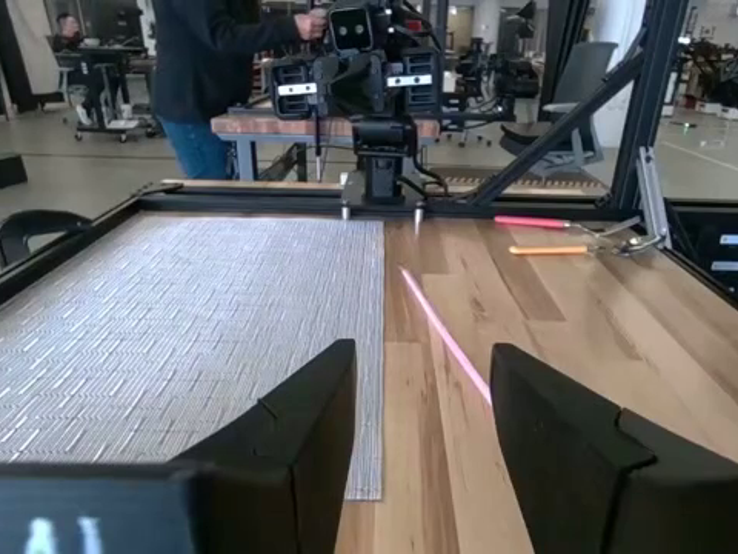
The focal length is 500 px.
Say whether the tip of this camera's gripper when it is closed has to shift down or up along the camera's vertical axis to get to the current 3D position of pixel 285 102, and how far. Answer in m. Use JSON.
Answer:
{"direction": "up", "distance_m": 0.228}

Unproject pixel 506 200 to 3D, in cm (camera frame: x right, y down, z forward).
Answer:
(20.6, -11.4, 73.9)

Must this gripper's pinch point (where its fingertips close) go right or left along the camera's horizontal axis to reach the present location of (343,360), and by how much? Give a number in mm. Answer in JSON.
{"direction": "left", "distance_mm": 19}

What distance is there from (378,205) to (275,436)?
2.159 feet

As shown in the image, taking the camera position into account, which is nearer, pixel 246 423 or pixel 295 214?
pixel 246 423

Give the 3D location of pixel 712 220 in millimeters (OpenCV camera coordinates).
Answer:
(448, -73, 626)

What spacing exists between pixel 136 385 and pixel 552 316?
343mm

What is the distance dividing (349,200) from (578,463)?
66.0 cm

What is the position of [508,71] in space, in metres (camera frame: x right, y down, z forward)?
(0.906, -1.335, 3.201)

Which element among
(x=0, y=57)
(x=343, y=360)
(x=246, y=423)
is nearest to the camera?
(x=246, y=423)

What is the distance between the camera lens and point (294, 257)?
56.7 cm

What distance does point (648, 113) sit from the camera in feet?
2.035

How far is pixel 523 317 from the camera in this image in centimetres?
43.6

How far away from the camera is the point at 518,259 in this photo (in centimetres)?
55.6

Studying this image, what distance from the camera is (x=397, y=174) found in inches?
28.59

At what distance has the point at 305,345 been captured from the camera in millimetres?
405

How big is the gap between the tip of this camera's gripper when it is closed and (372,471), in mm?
202

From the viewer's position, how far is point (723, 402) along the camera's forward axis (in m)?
0.332

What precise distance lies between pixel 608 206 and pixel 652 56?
0.641 ft

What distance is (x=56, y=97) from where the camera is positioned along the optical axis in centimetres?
417.9

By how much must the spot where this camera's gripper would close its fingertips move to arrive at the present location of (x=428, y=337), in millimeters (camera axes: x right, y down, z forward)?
(35, 30, 302)

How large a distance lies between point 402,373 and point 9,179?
3987 millimetres

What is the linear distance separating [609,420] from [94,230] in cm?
69.0

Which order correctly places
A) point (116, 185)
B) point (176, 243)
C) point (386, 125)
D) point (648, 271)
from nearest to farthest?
point (648, 271) < point (176, 243) < point (386, 125) < point (116, 185)

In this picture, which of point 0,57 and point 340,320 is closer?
point 340,320

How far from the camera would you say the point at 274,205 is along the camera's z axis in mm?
729

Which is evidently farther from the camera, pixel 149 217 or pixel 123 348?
pixel 149 217
